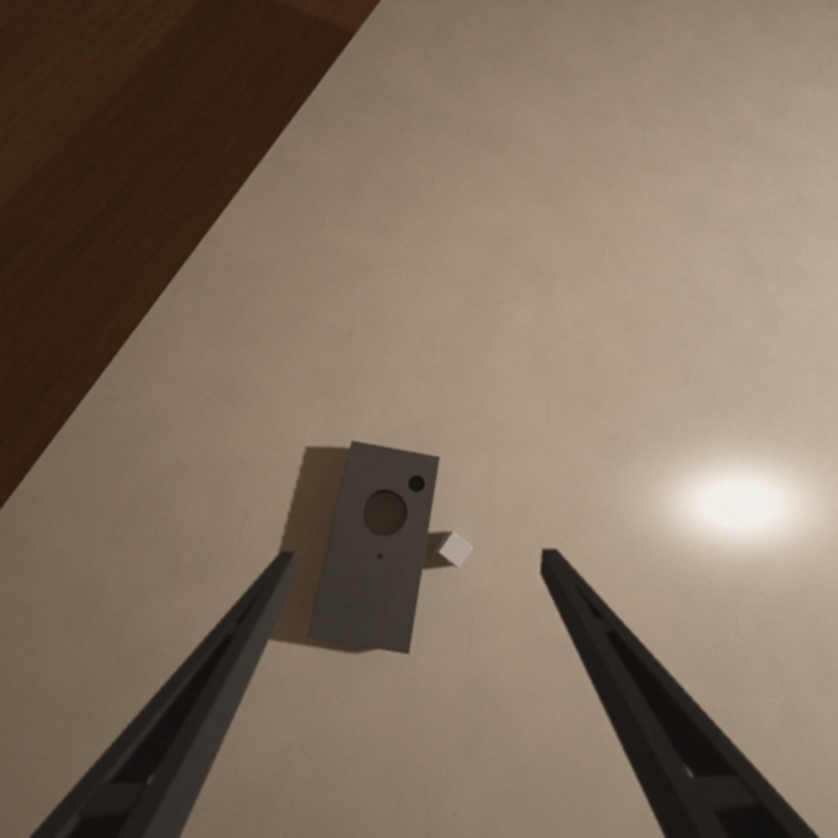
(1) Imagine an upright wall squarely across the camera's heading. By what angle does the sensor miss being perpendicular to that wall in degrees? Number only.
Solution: 17
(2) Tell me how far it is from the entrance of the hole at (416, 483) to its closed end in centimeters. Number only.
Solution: 1.8
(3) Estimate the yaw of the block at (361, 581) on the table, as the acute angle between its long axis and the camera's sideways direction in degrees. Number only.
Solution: 80
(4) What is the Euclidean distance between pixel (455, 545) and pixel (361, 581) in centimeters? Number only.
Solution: 8.7
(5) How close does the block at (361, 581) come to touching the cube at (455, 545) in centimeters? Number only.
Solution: 1.2
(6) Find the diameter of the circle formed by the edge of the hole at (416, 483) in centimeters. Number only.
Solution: 1.5
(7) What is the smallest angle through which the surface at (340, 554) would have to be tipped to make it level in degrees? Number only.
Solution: 0
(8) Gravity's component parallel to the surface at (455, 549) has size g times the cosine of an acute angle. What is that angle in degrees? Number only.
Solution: 90
